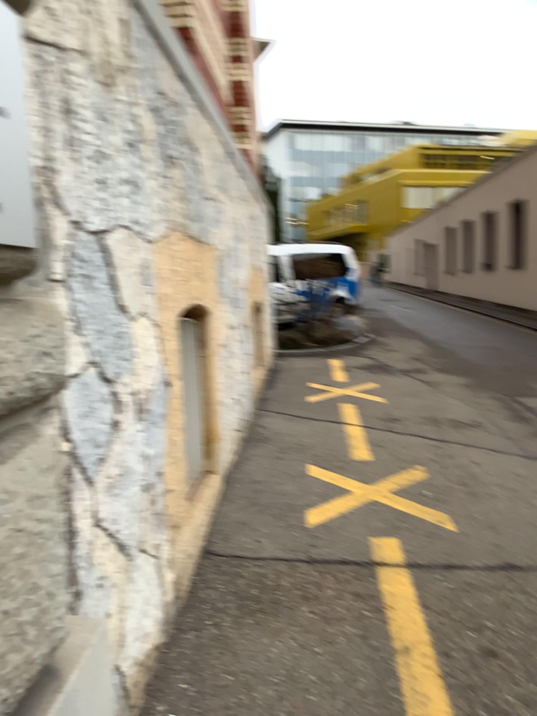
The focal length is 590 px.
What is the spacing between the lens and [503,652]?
7.09 feet

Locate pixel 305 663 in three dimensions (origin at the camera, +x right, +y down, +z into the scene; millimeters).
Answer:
(135, 1123, 2119)

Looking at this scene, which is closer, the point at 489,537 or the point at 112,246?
the point at 112,246

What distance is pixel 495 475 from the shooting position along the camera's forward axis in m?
3.92

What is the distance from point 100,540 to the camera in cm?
160

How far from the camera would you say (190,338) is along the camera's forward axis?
10.3 feet

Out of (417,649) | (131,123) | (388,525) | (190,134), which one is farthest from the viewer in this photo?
(388,525)

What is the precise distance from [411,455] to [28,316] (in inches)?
144

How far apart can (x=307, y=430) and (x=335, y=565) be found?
85.2 inches

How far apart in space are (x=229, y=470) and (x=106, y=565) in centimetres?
236

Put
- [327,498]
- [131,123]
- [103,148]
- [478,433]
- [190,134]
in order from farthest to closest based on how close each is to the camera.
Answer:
[478,433] → [327,498] → [190,134] → [131,123] → [103,148]

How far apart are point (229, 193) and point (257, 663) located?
299 centimetres

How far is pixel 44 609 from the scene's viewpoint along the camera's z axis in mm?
1044

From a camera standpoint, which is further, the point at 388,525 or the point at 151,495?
the point at 388,525

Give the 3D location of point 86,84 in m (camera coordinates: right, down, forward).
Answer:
(-0.47, -0.70, 1.55)

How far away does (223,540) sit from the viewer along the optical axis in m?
3.06

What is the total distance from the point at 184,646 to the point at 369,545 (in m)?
1.17

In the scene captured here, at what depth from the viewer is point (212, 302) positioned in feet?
11.0

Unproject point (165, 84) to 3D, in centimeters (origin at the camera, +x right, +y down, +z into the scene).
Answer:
(-41, -107, 238)

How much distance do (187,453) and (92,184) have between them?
63.7 inches

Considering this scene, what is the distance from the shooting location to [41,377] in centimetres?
111

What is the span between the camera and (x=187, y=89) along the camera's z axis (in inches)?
114

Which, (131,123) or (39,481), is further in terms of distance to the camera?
(131,123)
